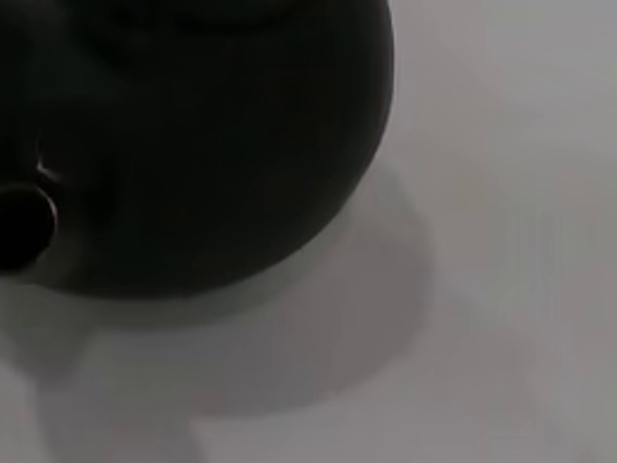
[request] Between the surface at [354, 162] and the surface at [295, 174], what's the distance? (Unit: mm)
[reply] 22
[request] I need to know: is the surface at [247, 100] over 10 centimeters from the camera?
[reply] yes
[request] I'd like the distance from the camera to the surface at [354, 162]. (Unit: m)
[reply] 0.326
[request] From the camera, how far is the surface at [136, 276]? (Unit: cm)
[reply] 30.7
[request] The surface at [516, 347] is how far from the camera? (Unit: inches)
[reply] 14.9
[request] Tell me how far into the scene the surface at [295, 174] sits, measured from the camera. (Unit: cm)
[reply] 30.9
